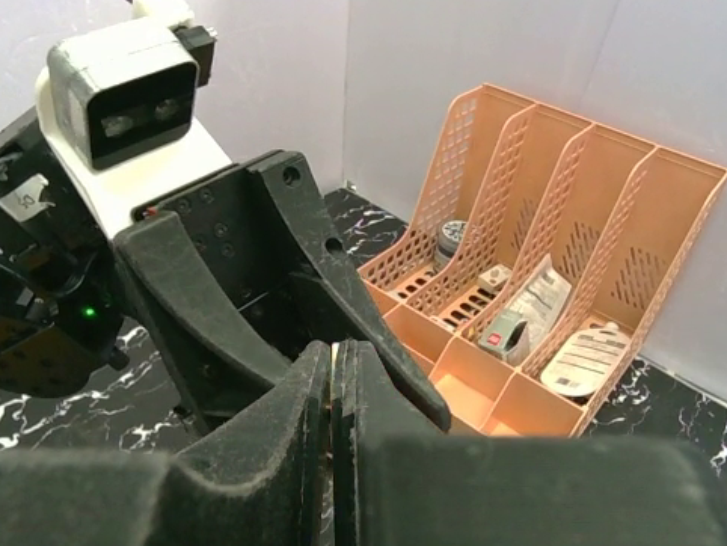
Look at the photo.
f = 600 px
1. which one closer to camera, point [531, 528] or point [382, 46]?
Point [531, 528]
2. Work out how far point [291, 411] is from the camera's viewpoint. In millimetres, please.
Around 97 mm
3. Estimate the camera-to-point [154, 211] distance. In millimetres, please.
Around 213 mm
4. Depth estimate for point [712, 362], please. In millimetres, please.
Around 760 mm
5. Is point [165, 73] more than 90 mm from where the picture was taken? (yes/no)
Yes
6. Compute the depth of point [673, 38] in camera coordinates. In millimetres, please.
Around 657 mm
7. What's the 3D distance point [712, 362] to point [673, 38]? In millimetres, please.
Around 406 mm
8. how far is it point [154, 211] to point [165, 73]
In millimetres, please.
Around 48 mm
